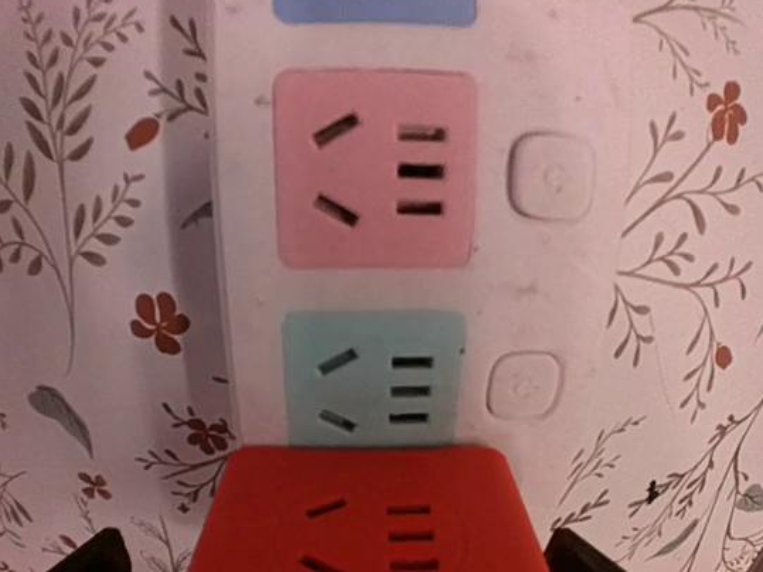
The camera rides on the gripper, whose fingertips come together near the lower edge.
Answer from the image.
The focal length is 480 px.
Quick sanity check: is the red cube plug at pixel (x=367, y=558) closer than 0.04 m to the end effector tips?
Yes.
